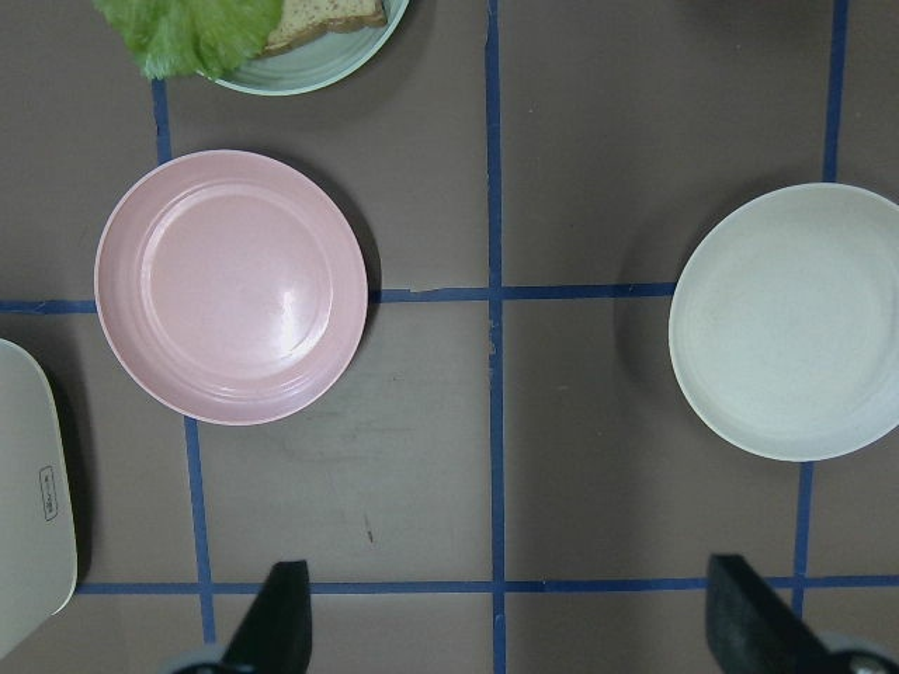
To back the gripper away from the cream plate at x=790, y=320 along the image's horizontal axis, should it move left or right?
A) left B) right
A
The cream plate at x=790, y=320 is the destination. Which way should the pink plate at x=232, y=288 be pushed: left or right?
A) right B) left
A
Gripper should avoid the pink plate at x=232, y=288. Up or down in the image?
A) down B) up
A
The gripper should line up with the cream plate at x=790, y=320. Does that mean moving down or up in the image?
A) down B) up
B
